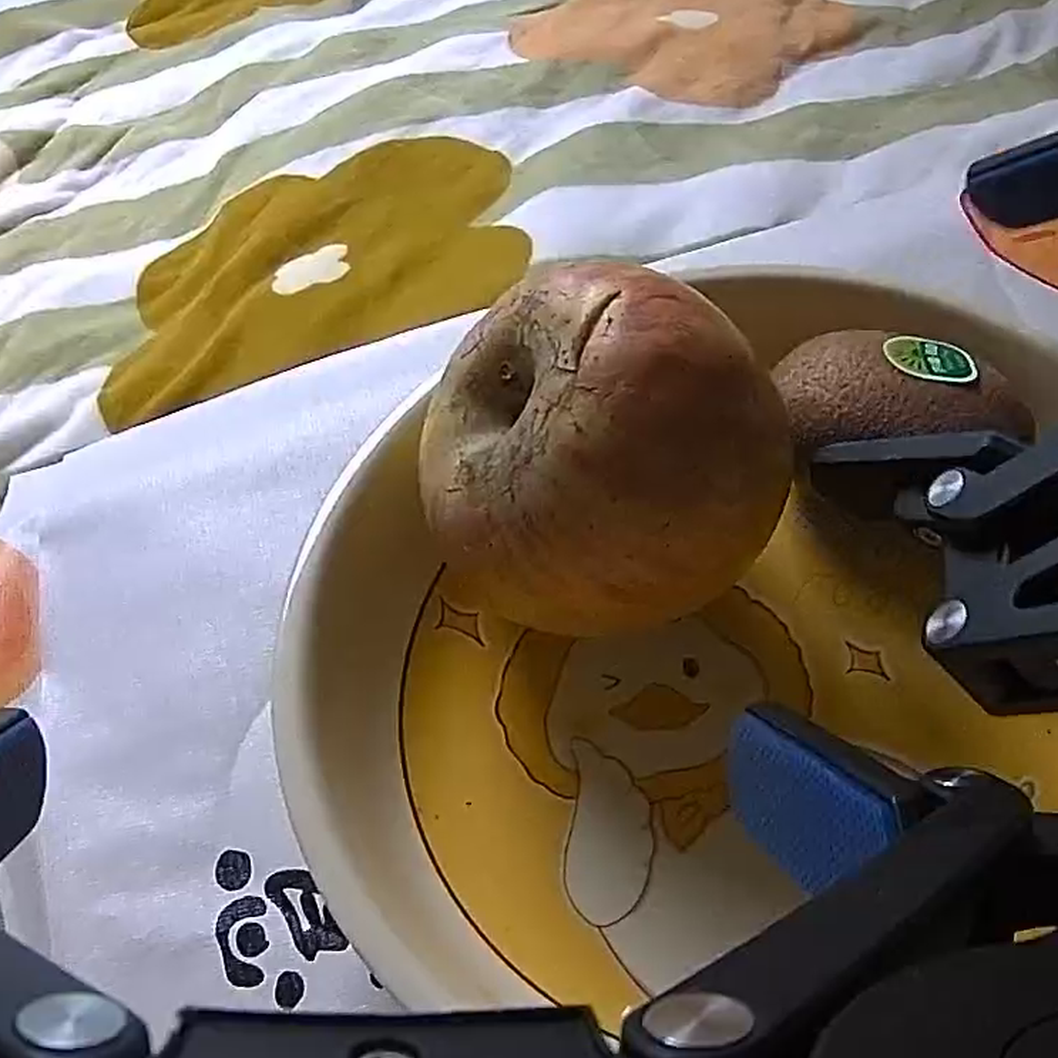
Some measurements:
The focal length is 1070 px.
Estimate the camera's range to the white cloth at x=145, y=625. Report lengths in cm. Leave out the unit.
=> 24.5
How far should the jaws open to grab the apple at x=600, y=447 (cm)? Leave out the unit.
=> 6.8
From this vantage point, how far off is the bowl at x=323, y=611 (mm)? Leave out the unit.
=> 200
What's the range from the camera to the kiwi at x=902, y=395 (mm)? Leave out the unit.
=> 195
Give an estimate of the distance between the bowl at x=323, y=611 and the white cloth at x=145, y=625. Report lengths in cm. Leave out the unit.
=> 6.5
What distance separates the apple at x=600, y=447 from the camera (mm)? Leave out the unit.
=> 167
